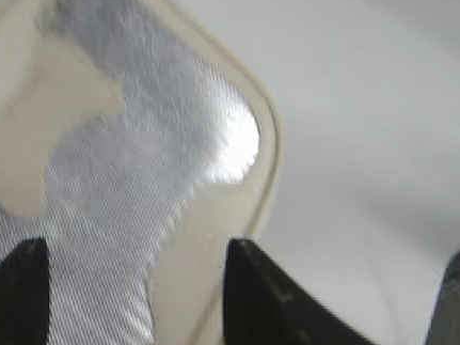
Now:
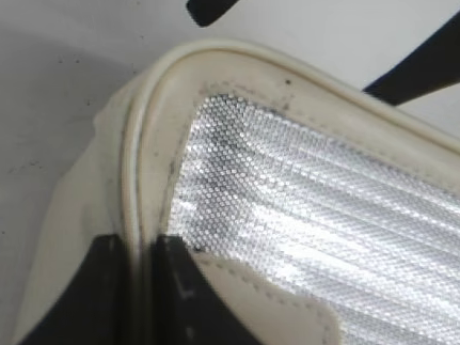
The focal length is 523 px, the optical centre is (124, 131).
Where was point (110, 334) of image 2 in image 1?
on the gripper
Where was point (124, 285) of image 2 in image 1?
on the gripper
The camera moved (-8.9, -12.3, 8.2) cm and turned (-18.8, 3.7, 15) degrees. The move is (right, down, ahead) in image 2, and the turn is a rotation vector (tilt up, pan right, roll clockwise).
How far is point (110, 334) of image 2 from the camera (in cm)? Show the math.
In image 1: it moves with the camera, so can't triangulate
Estimated depth ≈ 8.3 cm
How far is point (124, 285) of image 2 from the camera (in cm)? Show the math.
In image 1: it moves with the camera, so can't triangulate
Estimated depth ≈ 10.2 cm
